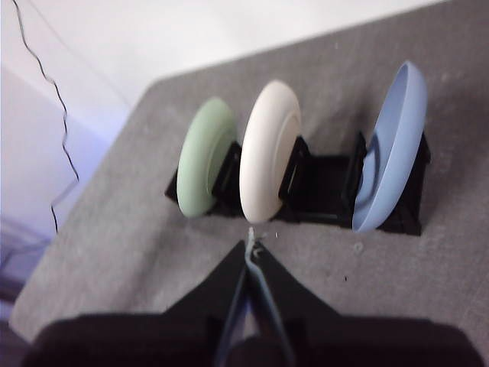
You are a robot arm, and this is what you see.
[request] Based on this wrist cam shot, is the green plate at <205, 157> left of where the TCP is now? Write 1 for yes and 0 for no.
[reply] 1
[request] Teleop check — nudging the hand 75cm forward, would it still be short of the green plate at <205, 157>? Write 1 for yes and 0 for no.
[reply] 0
